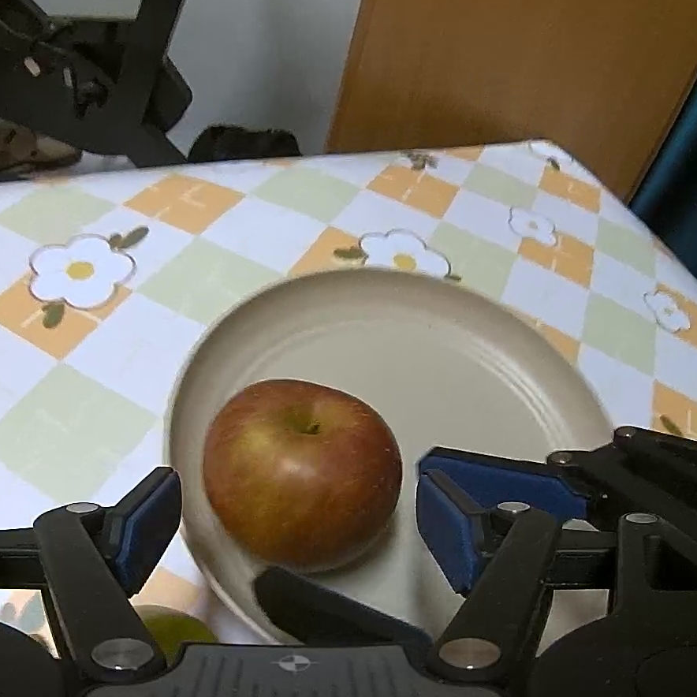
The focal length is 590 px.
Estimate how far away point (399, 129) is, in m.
0.51
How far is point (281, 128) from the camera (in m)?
1.15
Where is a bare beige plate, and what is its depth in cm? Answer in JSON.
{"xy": [449, 367], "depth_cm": 27.0}
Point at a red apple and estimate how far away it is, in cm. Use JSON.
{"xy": [300, 467], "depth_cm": 16.7}
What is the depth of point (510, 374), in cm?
26.9
